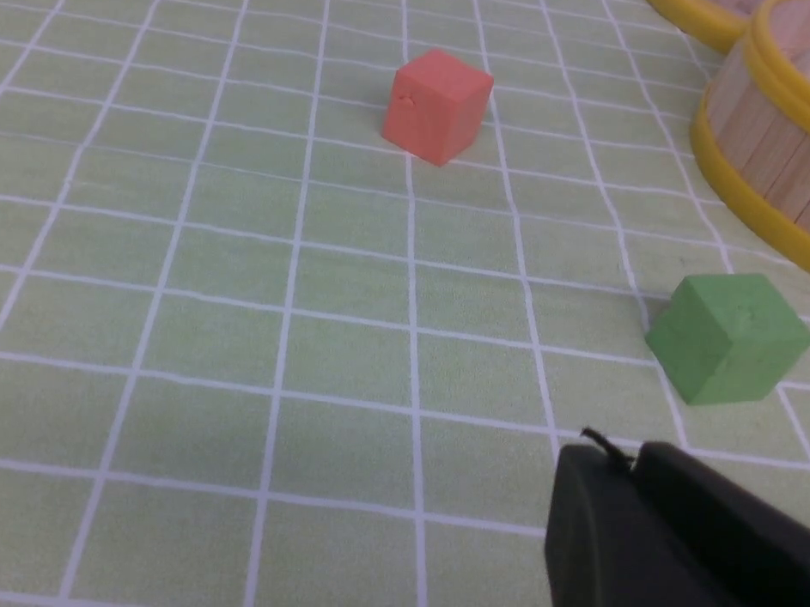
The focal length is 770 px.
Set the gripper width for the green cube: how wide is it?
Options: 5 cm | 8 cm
5 cm
